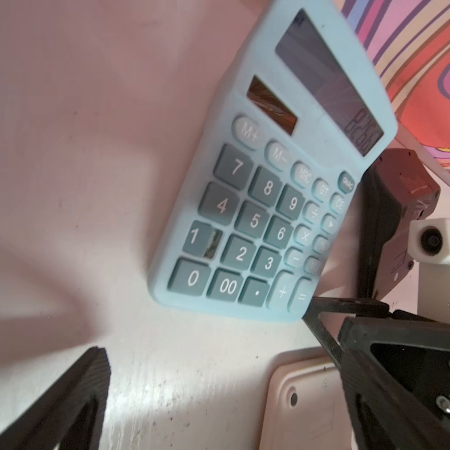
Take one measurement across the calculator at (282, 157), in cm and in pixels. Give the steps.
Physical span ~ 14.7 cm
Opposite edges: (204, 312), (349, 28)
Span in the image = sqrt((349 - 204)**2 + (312 - 28)**2) = 319 px
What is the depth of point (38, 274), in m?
0.091
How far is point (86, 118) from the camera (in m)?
0.096
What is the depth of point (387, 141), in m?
0.172
